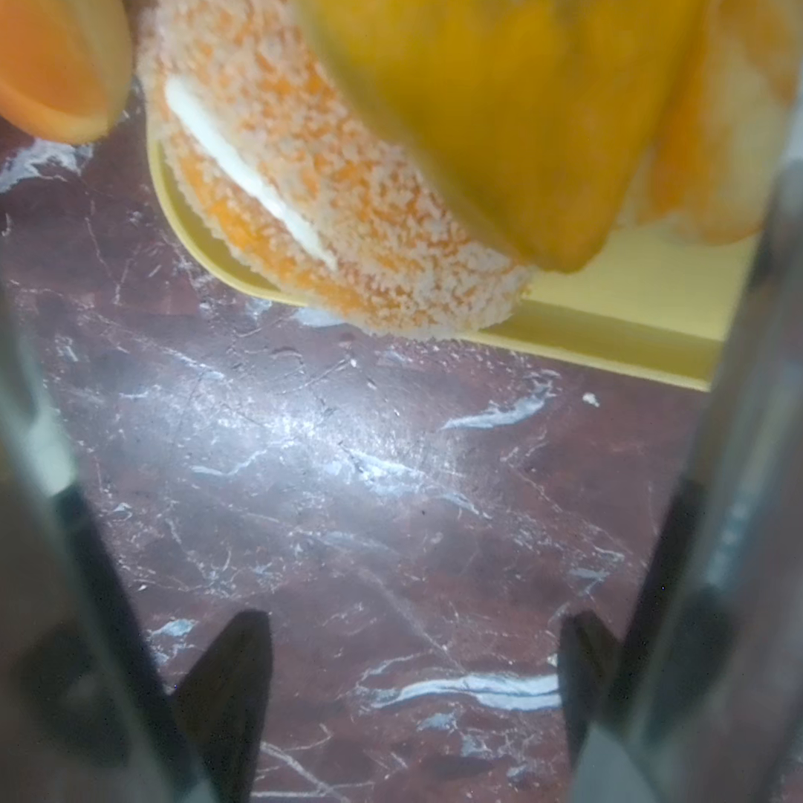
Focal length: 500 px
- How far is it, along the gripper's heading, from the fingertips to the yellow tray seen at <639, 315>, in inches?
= 2.8
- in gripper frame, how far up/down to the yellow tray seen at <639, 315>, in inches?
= up 1.3
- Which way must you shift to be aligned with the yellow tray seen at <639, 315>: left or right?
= right
